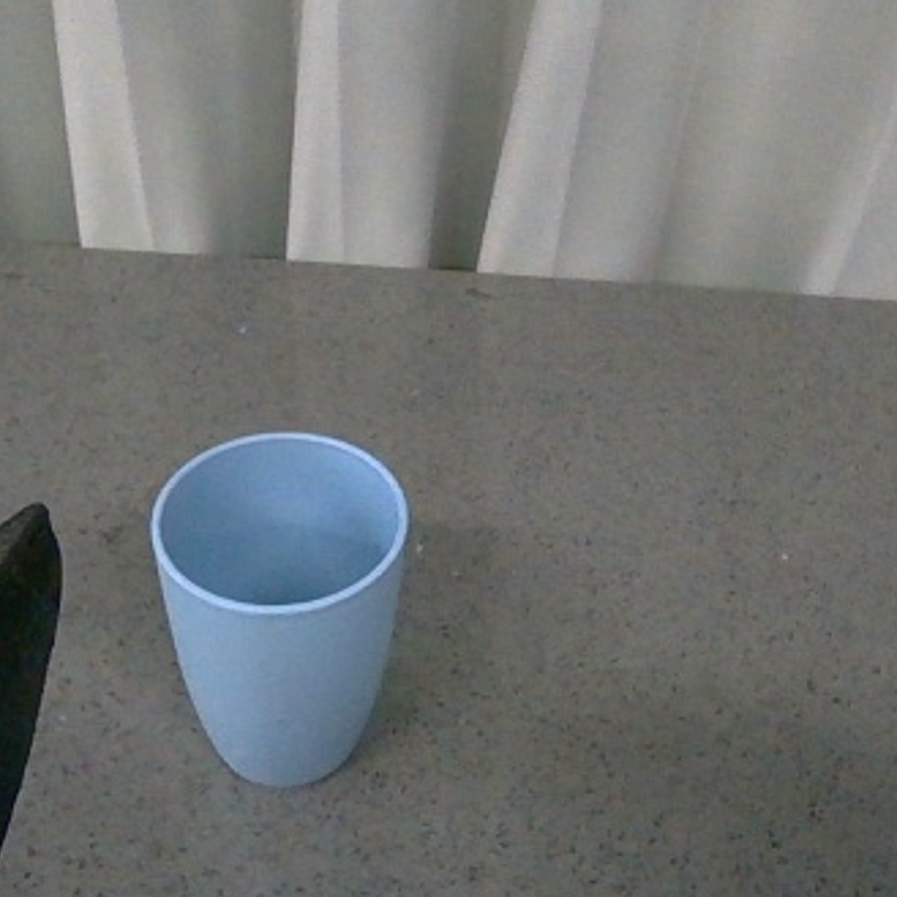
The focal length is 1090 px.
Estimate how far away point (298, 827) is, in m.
0.360
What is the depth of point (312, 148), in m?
0.626
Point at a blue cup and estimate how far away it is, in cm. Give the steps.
Location: (279, 533)
Opposite edges: (280, 434), (280, 783)
Size in pixels = 783 - 434 = 349 px
Actual size ~ 11.7 cm
Depth = focal length * actual size / size in pixels = 1090 * 11.7 / 349 = 36.5 cm
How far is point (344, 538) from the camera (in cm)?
38.2
